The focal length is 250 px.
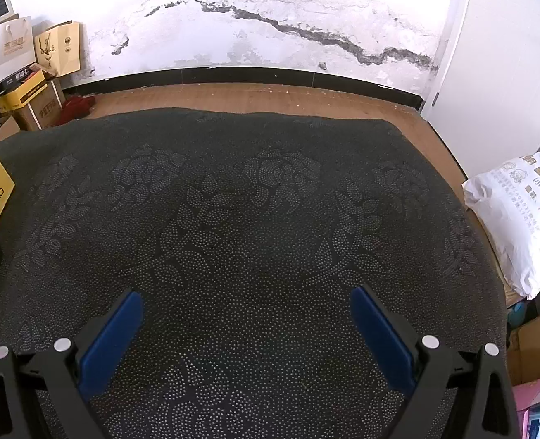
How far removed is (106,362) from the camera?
0.066 meters

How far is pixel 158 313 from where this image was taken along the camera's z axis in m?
0.183

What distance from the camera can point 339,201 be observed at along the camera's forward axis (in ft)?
0.899

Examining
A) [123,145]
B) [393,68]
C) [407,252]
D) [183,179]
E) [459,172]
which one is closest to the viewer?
[407,252]

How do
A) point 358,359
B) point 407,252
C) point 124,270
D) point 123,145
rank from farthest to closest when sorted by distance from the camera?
point 123,145 → point 407,252 → point 124,270 → point 358,359

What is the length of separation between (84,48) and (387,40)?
6.129 feet

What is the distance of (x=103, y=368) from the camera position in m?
0.063

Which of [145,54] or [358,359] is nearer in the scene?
[358,359]

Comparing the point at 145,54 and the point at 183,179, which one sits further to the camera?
the point at 145,54

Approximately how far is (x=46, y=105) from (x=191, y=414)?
64.95 inches

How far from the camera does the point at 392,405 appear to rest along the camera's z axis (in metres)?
0.151

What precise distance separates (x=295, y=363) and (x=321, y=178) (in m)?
0.202

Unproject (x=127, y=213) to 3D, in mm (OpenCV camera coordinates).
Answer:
(-148, -6, 236)

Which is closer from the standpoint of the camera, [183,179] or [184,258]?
[184,258]

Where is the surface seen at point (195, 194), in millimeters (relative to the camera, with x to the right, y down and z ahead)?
(-79, -27, 259)

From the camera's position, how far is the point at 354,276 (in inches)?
8.71

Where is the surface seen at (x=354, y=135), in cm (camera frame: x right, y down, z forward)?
(13.0, -12.7, 35.7)

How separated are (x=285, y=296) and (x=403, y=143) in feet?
1.062

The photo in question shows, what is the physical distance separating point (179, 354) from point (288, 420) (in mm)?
98

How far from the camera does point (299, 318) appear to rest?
0.641 ft

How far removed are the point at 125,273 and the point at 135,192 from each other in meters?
0.099

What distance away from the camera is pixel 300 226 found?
24.8cm

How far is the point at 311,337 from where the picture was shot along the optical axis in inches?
7.32
